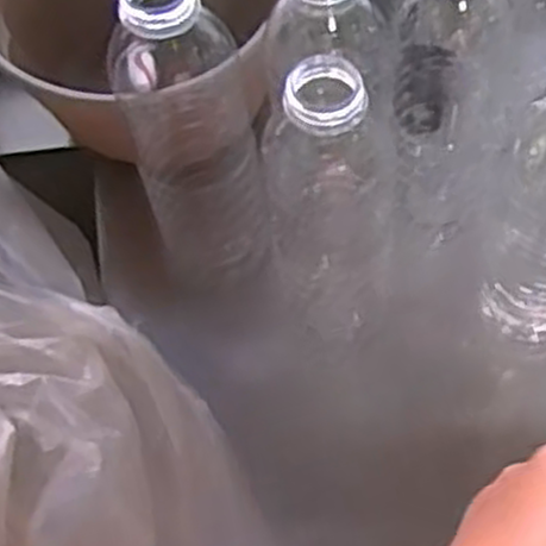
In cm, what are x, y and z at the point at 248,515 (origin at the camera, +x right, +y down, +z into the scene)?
(-1.1, 12.1, 47.2)

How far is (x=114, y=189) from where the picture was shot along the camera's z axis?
0.602 metres

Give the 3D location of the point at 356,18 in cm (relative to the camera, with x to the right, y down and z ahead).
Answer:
(3.8, -11.4, 42.6)

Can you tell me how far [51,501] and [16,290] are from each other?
105 mm

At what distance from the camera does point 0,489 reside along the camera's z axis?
39.3cm

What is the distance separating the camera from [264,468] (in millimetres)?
588

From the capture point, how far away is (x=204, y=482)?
1.520 ft

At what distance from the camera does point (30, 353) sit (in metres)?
0.429

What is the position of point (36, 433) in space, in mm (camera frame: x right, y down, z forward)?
(-97, 67, 410)

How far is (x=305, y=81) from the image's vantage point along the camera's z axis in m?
0.377

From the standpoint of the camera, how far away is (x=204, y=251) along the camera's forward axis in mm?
559

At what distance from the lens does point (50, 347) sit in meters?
0.433

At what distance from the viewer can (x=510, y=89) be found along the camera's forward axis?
1.667 feet
